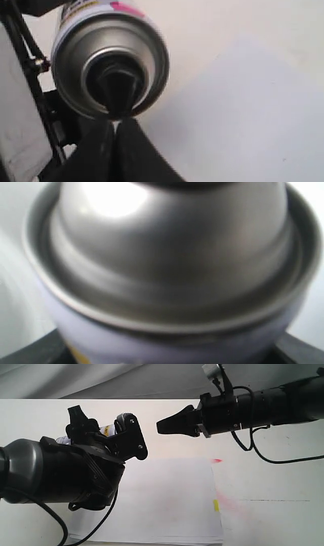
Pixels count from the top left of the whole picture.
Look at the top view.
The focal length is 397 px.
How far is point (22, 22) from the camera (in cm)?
21.2
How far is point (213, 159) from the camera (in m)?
0.315
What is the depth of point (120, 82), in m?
0.162
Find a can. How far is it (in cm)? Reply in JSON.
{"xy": [110, 60], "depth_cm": 17.0}
